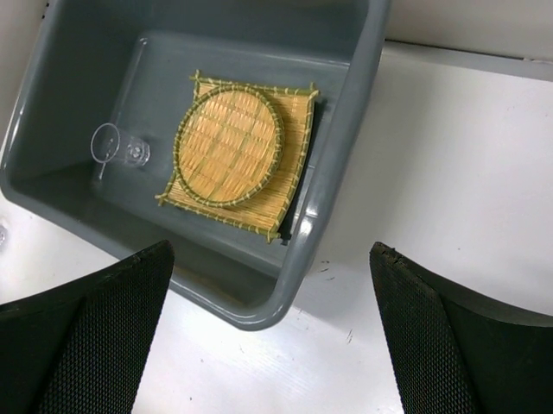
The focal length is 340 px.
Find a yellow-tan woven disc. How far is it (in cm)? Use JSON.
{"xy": [231, 131], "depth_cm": 49.1}
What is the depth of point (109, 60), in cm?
58.8
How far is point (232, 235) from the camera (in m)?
0.503
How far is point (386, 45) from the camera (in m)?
0.457
